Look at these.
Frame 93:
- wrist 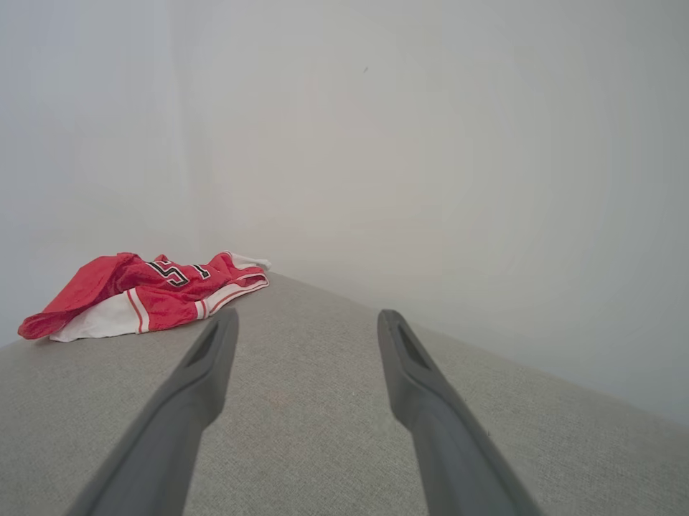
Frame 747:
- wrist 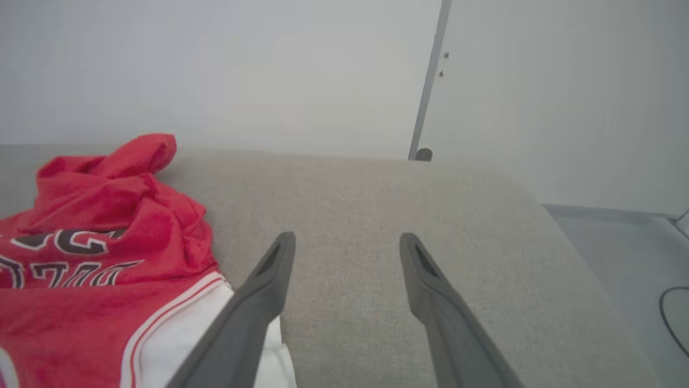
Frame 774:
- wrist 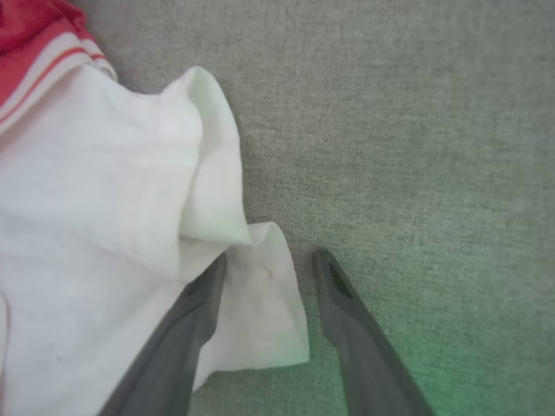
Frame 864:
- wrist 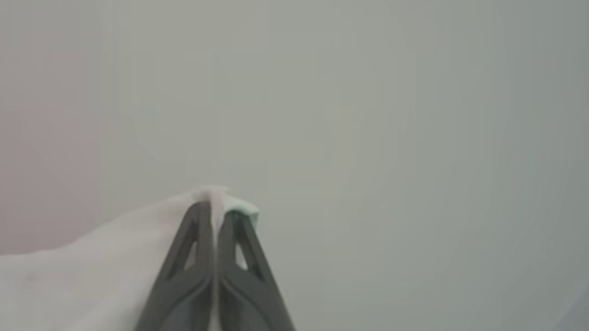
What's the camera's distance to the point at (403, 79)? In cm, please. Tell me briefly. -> The point at (403, 79) is at a depth of 27 centimetres.
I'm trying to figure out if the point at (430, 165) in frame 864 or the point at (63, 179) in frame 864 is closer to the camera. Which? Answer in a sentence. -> When the point at (430, 165) in frame 864 and the point at (63, 179) in frame 864 are compared by distance to the camera, the closer is the point at (63, 179) in frame 864.
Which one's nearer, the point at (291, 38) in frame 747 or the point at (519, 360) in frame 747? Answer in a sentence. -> Comparing how far the point at (291, 38) in frame 747 and the point at (519, 360) in frame 747 are from the camera, the nearer is the point at (519, 360) in frame 747.
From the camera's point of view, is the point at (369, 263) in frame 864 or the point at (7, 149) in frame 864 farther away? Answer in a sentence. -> Measured from the camera, the farther of the point at (7, 149) in frame 864 and the point at (369, 263) in frame 864 is the point at (369, 263) in frame 864.
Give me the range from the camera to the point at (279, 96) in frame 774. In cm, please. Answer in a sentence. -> The distance from the camera to the point at (279, 96) in frame 774 is 10 centimetres.
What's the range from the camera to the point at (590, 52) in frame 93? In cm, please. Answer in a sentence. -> The distance between the camera and the point at (590, 52) in frame 93 comes out to 44 centimetres.
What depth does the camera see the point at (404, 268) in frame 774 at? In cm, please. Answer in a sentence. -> The point at (404, 268) in frame 774 has a depth from the camera of 9 centimetres.
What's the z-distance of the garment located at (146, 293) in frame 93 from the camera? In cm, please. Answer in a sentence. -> The distance from the camera to the garment located at (146, 293) in frame 93 is 44 centimetres.
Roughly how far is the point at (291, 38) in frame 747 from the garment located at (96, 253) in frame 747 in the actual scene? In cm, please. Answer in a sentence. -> The direct distance between the point at (291, 38) in frame 747 and the garment located at (96, 253) in frame 747 works out to 46 centimetres.
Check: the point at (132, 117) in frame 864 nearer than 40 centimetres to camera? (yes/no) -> Yes
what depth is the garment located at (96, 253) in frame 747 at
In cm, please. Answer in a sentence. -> The garment located at (96, 253) in frame 747 is at a depth of 23 centimetres.
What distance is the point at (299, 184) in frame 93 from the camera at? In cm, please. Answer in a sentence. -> The z-distance from the camera to the point at (299, 184) in frame 93 is 75 centimetres.
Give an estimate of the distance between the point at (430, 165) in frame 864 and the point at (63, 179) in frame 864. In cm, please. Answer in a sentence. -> In the real scene, the point at (430, 165) in frame 864 and the point at (63, 179) in frame 864 are separated by 21 centimetres, point to point.
